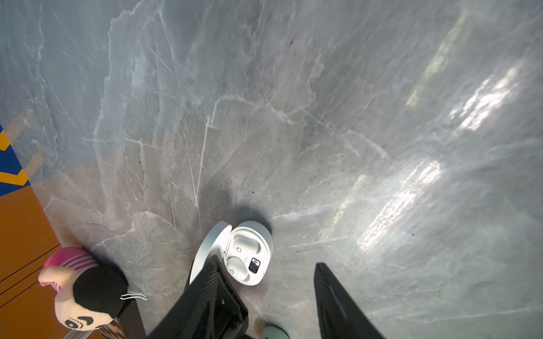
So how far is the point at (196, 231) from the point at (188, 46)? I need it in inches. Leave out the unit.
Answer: 7.1
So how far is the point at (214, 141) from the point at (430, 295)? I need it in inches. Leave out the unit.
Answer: 7.8
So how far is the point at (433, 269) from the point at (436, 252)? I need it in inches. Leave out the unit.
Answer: 0.6
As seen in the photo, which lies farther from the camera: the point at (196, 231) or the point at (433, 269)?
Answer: point at (196, 231)
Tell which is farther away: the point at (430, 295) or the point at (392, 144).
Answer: point at (430, 295)
